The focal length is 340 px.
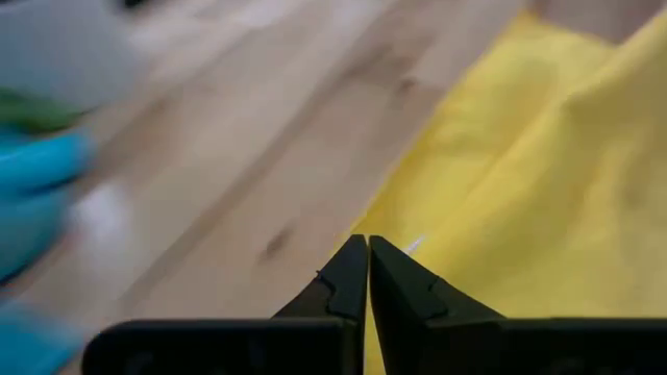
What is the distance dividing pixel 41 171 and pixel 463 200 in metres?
0.239

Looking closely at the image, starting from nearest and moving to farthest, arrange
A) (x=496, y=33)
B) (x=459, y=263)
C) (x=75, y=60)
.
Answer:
1. (x=459, y=263)
2. (x=75, y=60)
3. (x=496, y=33)

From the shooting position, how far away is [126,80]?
0.251 meters

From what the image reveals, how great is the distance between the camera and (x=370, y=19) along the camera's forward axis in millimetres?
292

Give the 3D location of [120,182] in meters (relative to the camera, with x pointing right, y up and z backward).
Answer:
(-0.131, 0.005, -0.203)

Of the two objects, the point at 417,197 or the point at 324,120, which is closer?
the point at 417,197

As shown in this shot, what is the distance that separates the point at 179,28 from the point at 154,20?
1.35 inches

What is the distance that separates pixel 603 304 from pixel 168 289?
0.200 m

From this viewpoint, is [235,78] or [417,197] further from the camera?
[235,78]

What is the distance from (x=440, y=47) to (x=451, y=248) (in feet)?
0.571

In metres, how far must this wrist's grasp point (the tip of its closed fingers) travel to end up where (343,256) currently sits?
0.023

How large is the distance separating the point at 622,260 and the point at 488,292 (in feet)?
0.221

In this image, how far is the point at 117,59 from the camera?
9.49 inches

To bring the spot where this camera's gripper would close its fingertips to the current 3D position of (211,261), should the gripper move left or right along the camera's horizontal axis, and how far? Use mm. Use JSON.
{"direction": "left", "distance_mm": 73}

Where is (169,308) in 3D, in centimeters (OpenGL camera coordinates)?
(-7.9, -5.6, -15.7)

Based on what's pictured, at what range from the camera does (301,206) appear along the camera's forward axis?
0.185m

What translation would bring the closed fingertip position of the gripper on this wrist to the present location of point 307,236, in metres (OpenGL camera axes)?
(-0.025, -0.005, -0.065)

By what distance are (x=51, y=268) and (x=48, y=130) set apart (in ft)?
0.355

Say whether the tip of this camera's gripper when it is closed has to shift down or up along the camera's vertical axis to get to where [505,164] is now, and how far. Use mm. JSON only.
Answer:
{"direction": "up", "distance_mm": 34}

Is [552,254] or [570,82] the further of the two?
[570,82]

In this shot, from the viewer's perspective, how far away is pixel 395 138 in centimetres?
21.1

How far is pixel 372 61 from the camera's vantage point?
0.257 meters

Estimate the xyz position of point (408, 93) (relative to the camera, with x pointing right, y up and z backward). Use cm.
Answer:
(5.0, 6.8, -23.4)

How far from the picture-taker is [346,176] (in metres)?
0.196

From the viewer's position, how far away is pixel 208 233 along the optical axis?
17.9 cm

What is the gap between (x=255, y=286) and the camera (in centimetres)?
16.1

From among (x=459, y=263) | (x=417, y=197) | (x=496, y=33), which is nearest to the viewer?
(x=459, y=263)
